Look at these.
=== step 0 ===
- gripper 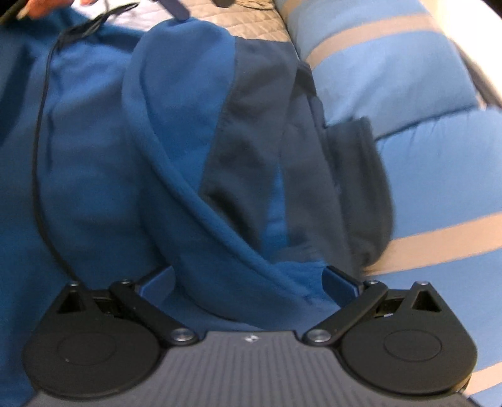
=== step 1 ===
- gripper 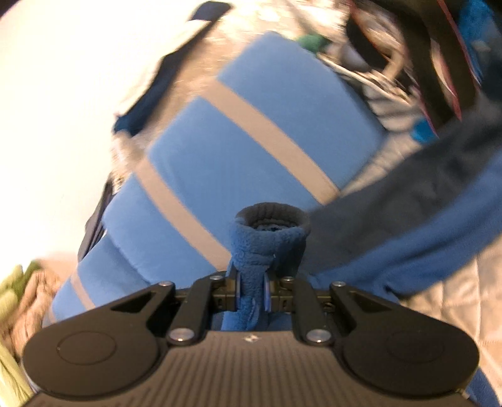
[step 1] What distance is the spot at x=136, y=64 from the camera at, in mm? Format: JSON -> {"result_mm": 627}
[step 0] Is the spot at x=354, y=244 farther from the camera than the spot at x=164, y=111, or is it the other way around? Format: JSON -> {"result": "spot at x=354, y=244"}
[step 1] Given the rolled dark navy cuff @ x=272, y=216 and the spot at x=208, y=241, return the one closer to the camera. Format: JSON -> {"result": "rolled dark navy cuff @ x=272, y=216"}
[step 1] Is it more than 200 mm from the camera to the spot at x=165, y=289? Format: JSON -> {"result": false}
